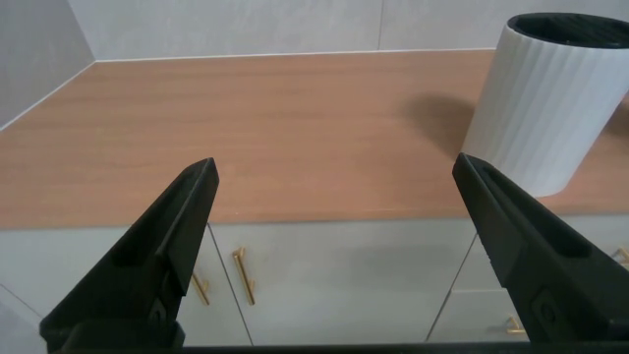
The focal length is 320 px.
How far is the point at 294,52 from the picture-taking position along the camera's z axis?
0.821 metres

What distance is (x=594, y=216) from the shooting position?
42.8 centimetres

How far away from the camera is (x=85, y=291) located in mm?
70

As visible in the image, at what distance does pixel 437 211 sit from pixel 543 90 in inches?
6.70

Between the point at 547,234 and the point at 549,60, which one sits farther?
the point at 549,60

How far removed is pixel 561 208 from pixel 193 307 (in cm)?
58.8

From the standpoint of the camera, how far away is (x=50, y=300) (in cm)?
53.4

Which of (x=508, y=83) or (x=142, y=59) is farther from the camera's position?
(x=142, y=59)

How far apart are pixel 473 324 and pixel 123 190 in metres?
0.731

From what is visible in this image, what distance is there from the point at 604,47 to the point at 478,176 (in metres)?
0.302

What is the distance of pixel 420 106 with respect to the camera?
23.20 inches

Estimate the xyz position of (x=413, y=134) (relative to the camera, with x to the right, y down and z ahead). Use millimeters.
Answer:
(161, -76, 520)

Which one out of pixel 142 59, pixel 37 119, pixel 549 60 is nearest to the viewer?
pixel 549 60

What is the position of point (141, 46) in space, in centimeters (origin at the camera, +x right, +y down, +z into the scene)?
(-43.3, -33.5, 79.4)

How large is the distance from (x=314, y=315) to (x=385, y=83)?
0.493m

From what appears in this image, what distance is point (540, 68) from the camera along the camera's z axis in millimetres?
322

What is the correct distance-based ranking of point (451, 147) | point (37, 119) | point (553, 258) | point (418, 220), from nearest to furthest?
point (553, 258), point (418, 220), point (451, 147), point (37, 119)

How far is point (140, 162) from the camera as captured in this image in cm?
48.3

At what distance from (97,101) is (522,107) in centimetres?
73.2

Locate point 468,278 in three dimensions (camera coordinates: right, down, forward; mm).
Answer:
(263, 167, 543)

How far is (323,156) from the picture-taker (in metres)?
0.481

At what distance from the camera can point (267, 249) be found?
0.443 m

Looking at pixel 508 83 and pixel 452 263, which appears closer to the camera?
pixel 508 83
